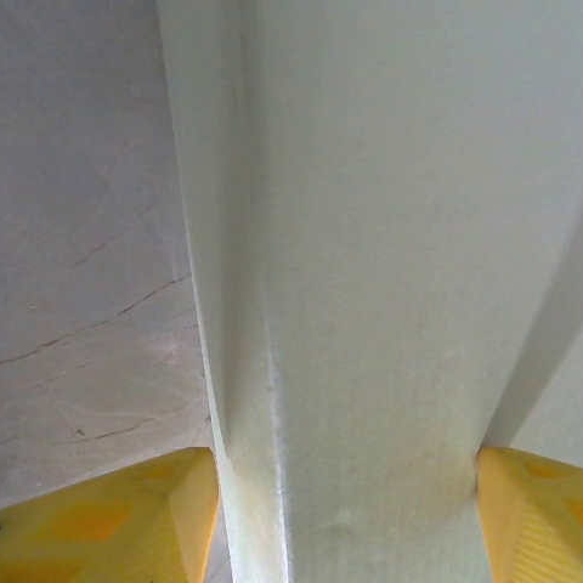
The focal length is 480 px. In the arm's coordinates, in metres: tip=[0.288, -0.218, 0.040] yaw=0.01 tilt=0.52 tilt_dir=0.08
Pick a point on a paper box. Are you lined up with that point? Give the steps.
Paper box: pixel (420, 243)
Spot straight below the gripper: (344, 473)
Offset right in the image ~ 0.008 m
Offset up in the image ~ 0.048 m
Image right, in the arm's axes = (cos(yaw), sin(yaw)) = (cos(0.01), sin(0.01)) = (1.000, 0.010)
Image up, in the arm's axes = (-sin(yaw), cos(yaw)) = (-0.010, 1.000)
Move = offset right * image right + offset up * image up = 0.008 * (1.000, 0.010) + 0.048 * (-0.010, 1.000) = (0.008, 0.048) m
Target = tip + move = (0.288, -0.218) + (0.008, 0.048) = (0.296, -0.170) m
Length of the move = sqrt(0.008**2 + 0.048**2) = 0.049 m
Lined up (within 0.02 m)? 0.049 >= 0.02, so no
